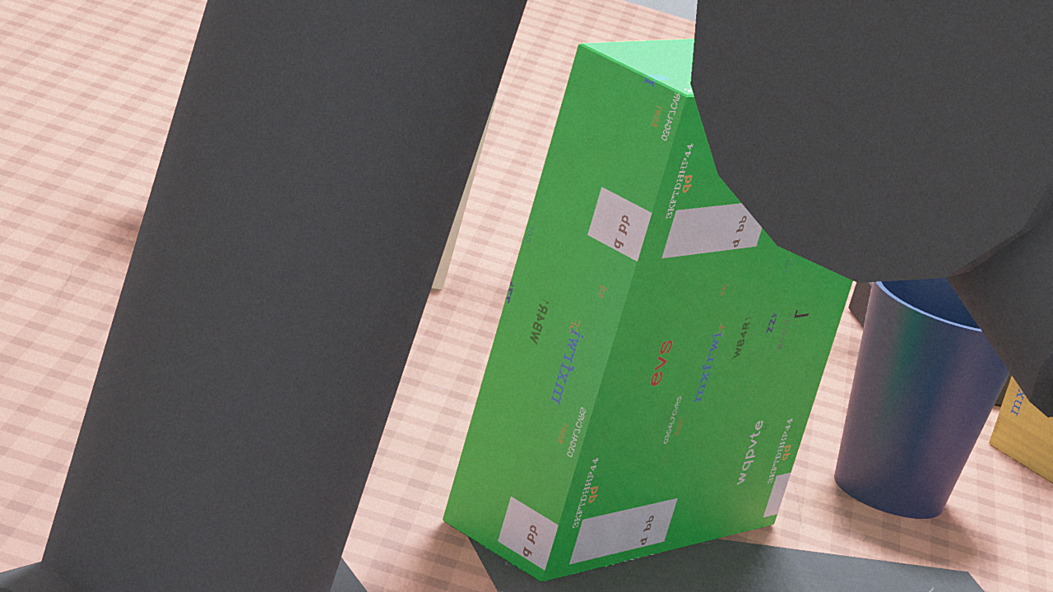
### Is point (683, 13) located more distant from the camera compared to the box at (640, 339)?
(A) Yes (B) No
A

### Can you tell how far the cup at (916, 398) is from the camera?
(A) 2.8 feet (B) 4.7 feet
B

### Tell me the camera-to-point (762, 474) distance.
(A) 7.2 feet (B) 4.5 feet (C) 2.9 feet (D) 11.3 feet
B

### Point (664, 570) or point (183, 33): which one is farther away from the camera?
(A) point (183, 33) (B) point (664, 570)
A

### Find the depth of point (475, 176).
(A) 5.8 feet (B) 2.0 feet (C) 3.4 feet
A

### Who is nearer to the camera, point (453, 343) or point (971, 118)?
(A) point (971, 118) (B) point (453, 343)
A

